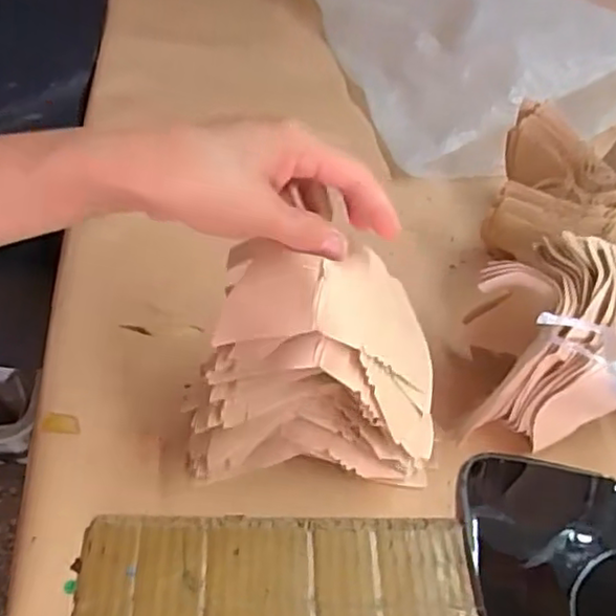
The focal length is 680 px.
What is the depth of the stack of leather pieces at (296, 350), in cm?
41.0
